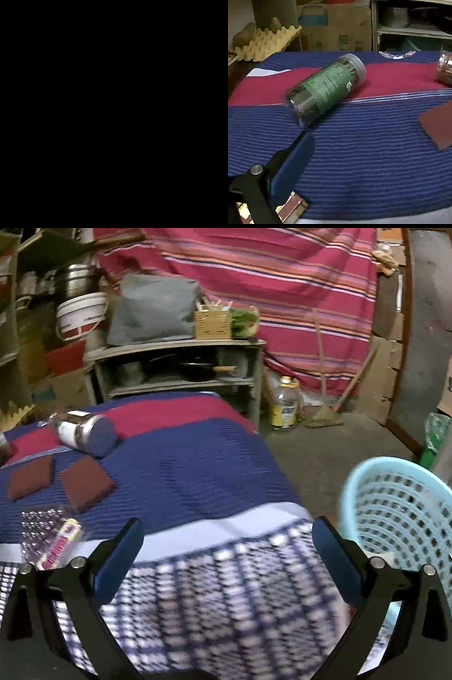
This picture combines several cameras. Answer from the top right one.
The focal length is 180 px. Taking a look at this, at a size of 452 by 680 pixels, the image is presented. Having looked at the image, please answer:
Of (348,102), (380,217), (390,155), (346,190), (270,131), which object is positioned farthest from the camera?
(348,102)

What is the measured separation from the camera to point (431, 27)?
2.817 ft

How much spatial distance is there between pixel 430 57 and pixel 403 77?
0.308ft

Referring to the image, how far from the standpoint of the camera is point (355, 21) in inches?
28.24

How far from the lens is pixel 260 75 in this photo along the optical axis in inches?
14.03

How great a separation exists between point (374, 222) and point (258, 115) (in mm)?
236

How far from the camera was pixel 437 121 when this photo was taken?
0.22 meters

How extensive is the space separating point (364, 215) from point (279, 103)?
22.0 cm

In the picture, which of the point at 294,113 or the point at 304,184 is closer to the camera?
the point at 304,184

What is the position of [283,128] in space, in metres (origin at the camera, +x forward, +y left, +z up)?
(0.265, 0.086, -0.027)

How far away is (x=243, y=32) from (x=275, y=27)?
0.15m

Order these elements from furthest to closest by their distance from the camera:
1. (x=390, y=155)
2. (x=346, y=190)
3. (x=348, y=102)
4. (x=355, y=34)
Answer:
1. (x=355, y=34)
2. (x=348, y=102)
3. (x=390, y=155)
4. (x=346, y=190)

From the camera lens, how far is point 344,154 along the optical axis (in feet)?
0.73

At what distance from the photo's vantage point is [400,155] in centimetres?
20.8

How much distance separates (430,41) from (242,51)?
99.1 centimetres

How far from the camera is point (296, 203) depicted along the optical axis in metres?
0.17

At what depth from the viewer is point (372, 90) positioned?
0.30m

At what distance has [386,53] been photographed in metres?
0.36

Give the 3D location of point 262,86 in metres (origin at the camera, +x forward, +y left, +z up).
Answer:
(0.335, 0.154, 0.042)

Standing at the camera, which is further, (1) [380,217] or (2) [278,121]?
(2) [278,121]

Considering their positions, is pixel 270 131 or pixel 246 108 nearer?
pixel 270 131

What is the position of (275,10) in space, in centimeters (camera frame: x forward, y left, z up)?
(74.0, 33.4, 45.3)

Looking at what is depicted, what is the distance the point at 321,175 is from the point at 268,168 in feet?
0.43
